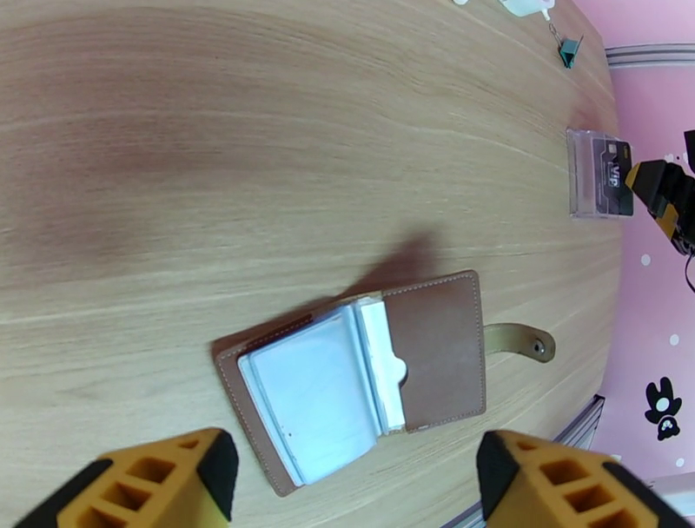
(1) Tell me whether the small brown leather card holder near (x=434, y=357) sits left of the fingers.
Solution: No
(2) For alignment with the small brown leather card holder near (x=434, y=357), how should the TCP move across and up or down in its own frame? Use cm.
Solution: 4.8 cm right and 5.9 cm down
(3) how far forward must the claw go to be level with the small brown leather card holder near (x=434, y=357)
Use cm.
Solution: Approx. 10.7 cm
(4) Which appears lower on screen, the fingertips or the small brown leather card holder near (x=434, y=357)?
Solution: The fingertips
